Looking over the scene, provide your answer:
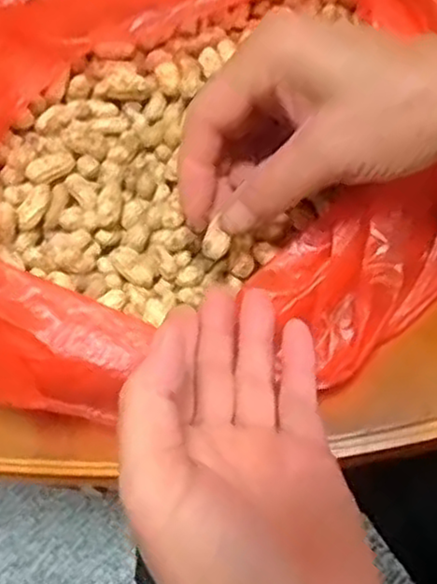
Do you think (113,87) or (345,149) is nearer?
(345,149)

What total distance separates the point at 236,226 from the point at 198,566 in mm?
169

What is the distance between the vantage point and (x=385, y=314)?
0.355 metres

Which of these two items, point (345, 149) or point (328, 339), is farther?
point (328, 339)

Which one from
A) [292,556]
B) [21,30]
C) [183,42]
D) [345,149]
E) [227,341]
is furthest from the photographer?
[183,42]

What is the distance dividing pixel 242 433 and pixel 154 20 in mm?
237

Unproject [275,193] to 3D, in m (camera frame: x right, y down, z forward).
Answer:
(0.025, -0.043, 0.325)

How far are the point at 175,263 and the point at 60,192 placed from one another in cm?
7.1

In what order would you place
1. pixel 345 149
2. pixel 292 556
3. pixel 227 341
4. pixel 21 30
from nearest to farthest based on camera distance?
pixel 292 556, pixel 345 149, pixel 227 341, pixel 21 30

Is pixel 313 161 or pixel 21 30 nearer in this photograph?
pixel 313 161

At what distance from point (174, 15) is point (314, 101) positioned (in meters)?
0.143

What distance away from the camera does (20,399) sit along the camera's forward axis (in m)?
0.339

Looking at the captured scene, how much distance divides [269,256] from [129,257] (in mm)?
74

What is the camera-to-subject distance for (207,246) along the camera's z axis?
349mm

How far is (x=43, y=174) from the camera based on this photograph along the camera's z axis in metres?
0.383

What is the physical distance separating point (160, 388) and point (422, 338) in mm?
196

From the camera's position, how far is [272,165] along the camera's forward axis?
0.321 m

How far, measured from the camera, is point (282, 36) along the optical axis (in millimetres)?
296

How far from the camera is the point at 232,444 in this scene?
297 millimetres

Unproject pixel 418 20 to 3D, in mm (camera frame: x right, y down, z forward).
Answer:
(111, -150, 412)

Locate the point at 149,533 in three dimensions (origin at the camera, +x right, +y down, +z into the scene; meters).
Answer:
(-0.022, 0.077, 0.226)

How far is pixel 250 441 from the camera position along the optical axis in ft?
0.986

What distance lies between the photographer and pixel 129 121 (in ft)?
1.389
